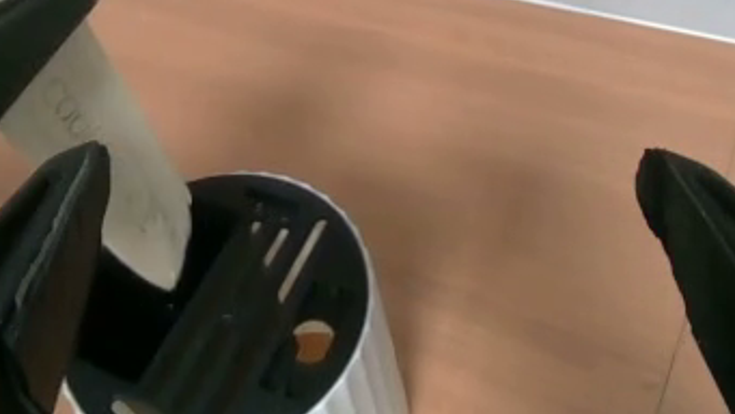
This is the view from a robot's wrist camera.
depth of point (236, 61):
72 cm
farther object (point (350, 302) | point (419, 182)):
Point (419, 182)
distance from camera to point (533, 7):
73 cm
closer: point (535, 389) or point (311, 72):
Point (535, 389)
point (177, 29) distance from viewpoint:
76 cm
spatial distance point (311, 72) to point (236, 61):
8 cm
